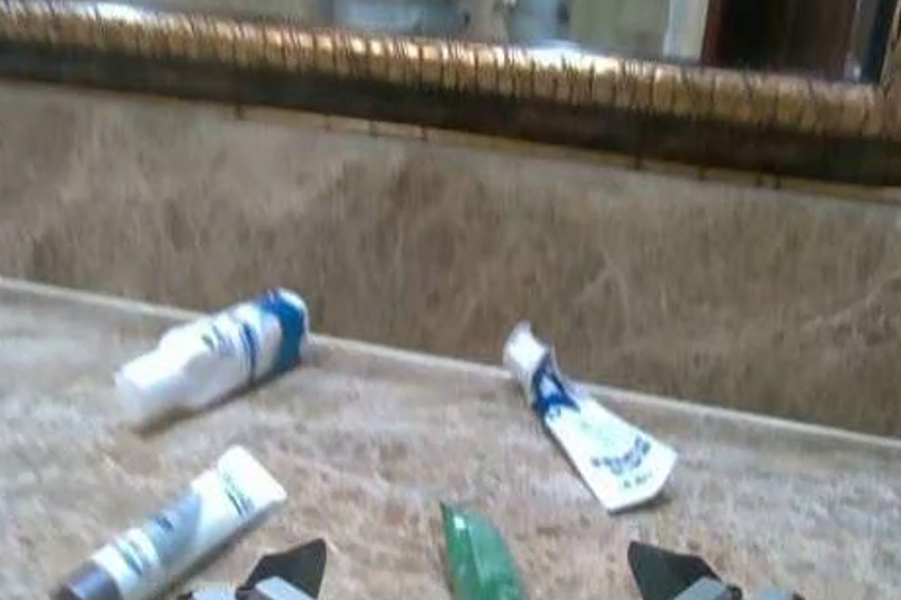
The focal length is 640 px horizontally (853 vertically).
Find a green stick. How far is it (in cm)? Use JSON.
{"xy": [479, 567], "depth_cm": 26.2}
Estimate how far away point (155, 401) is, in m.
0.371
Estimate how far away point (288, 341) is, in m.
0.449
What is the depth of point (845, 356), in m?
0.444
